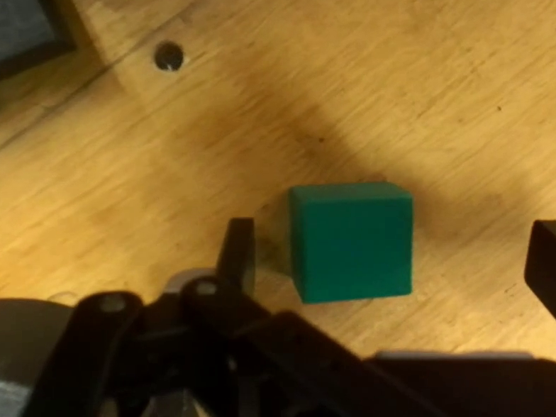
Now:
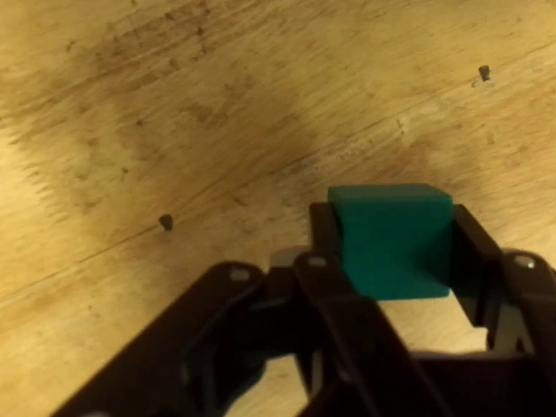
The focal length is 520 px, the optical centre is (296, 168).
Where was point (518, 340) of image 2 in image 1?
on the gripper
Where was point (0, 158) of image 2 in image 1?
out of view
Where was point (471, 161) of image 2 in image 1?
out of view
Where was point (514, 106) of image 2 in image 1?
out of view
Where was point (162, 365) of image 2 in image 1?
on the gripper
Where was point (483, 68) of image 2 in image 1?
out of view
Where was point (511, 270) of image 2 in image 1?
on the gripper
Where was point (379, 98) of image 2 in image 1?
out of view
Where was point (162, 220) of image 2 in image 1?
out of view
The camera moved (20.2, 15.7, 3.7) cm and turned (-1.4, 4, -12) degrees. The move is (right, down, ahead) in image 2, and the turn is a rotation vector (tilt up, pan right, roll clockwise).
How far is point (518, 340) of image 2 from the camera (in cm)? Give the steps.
Same point in image 1: it moves with the camera, so can't triangulate
Estimated depth ≈ 10.2 cm
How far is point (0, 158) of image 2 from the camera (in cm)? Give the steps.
Same point in image 1: out of view, so can't triangulate
Estimated depth ≈ 18.5 cm
